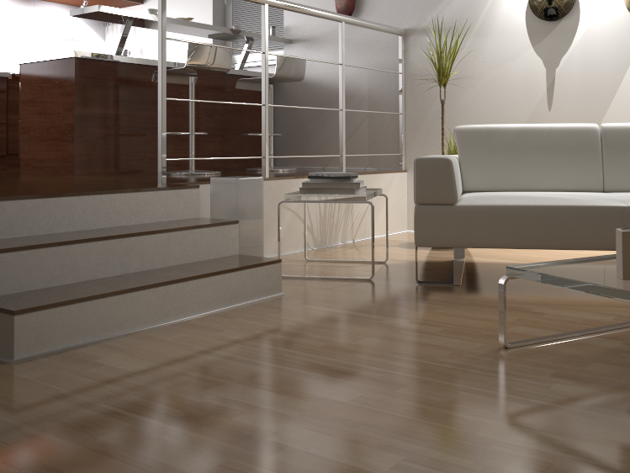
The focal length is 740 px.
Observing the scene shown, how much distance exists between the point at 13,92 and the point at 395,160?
323cm

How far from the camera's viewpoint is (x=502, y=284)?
90.7 inches

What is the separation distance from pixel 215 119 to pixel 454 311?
326 cm

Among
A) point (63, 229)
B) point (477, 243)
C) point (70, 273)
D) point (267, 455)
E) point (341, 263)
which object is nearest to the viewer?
point (267, 455)

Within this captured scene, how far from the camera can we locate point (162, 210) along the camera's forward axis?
3.30 meters

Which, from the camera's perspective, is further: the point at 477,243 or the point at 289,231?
the point at 289,231

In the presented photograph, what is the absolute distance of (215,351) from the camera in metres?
2.35

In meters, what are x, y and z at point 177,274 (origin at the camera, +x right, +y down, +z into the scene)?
(-0.52, 0.14, 2.83)

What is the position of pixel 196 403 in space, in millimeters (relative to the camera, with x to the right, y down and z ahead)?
(-289, 402, 1892)

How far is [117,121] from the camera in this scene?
4.89m

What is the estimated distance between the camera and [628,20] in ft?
14.2

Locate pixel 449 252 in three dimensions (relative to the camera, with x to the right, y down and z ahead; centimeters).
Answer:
(80, 9, 440)

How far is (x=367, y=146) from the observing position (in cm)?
560

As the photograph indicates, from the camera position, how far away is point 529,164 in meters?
3.67

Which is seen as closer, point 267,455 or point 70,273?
point 267,455

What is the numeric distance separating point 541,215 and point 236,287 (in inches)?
51.1

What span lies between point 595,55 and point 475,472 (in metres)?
3.68

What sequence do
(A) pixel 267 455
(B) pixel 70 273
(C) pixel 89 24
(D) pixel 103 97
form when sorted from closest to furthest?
(A) pixel 267 455, (B) pixel 70 273, (D) pixel 103 97, (C) pixel 89 24

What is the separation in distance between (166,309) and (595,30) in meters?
3.26

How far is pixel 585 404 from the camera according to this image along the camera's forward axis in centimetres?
184

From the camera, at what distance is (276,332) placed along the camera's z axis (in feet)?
8.46

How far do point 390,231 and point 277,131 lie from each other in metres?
1.47

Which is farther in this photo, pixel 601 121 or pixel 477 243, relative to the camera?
pixel 601 121
